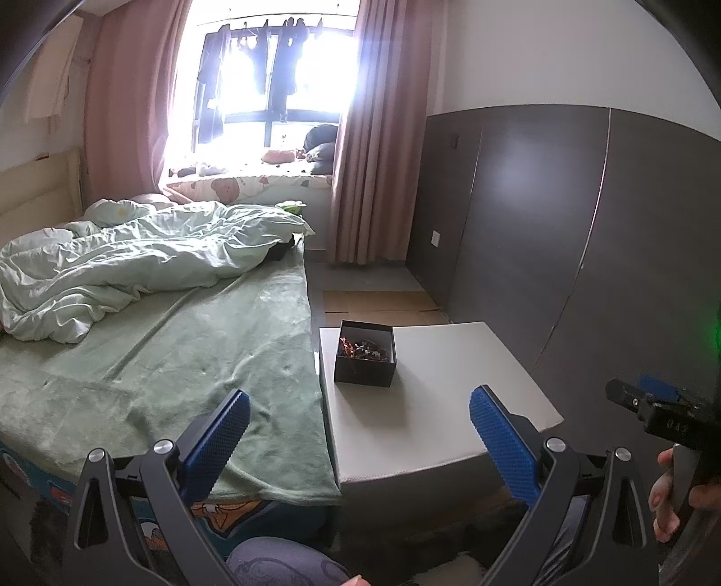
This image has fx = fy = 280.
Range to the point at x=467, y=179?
I'd say 128.0cm.
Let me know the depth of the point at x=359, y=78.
The camera is 128.2cm from the point at x=359, y=78.
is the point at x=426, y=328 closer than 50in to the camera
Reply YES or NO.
YES
